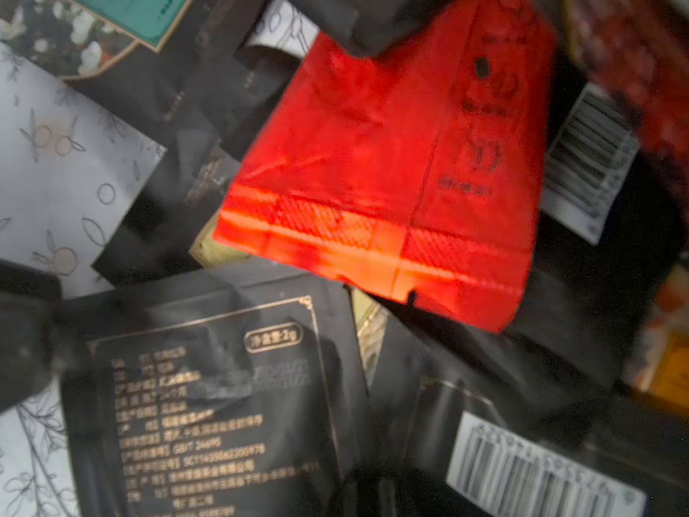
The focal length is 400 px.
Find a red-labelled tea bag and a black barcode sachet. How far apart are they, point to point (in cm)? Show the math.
Red-labelled tea bag: pixel (387, 187), depth ≈ 7.2 cm
Black barcode sachet: pixel (566, 505), depth ≈ 7.7 cm
Offset in the image plane ≈ 6.6 cm
Depth offset = 7.7 - 7.2 = 0.5 cm
Total distance = √(offset in the image plane² + depth offset²) = √(6.6² + 0.5²) = 6.6 cm
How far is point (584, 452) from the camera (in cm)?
7.6
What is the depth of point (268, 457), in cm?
9.5
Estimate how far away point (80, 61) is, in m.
0.12
